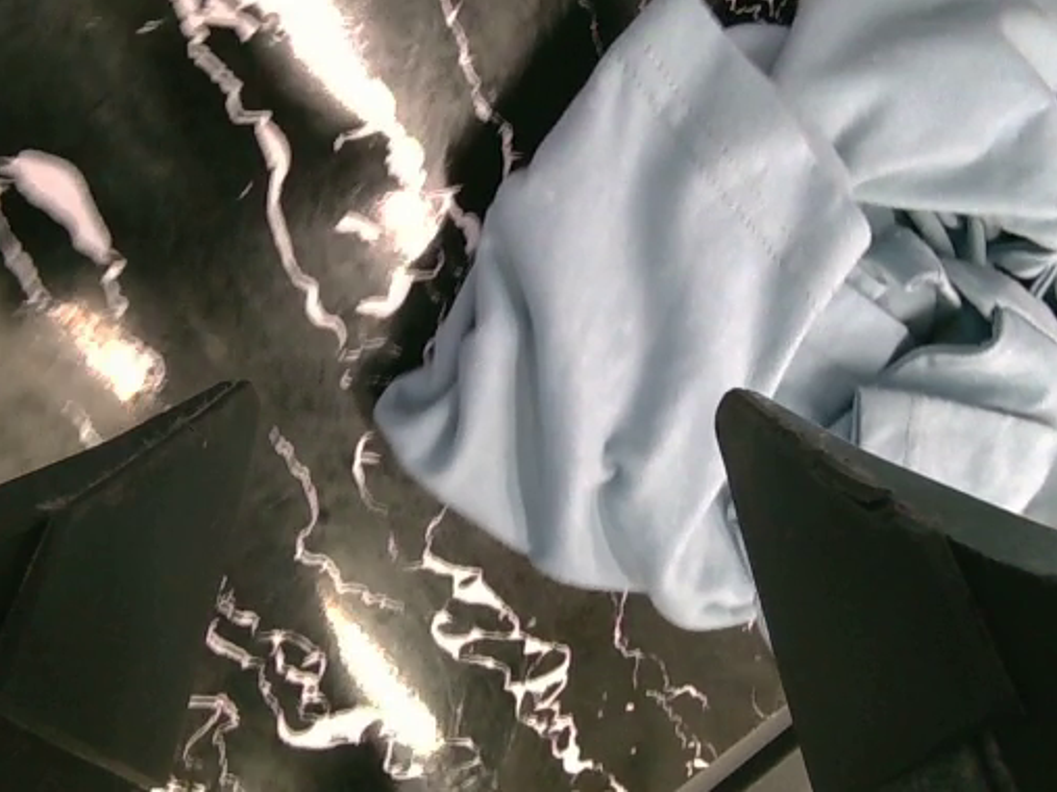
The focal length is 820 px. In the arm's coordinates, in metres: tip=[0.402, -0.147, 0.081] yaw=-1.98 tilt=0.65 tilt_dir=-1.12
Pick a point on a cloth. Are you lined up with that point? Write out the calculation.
Cloth: at (759, 234)
Spot straight below the gripper: (369, 283)
Offset right in the picture ≈ 0.088 m
Offset up in the picture ≈ 0.014 m
Picture right, in the arm's axes = (cos(yaw), sin(yaw)) = (cos(-1.98), sin(-1.98)) = (-0.398, -0.917)
Picture up, in the arm's axes = (-sin(yaw), cos(yaw)) = (0.917, -0.398)
Move = offset right × picture right + offset up × picture up = 0.088 × (-0.398, -0.917) + 0.014 × (0.917, -0.398) = (-0.022, -0.086) m
Target = tip + move = (0.402, -0.147) + (-0.022, -0.086) = (0.380, -0.233) m
Distance to move = √((-0.022)² + (-0.086)²) = 0.089 m
Lined up (within 0.02 m)? 0.089 ≥ 0.02, so no
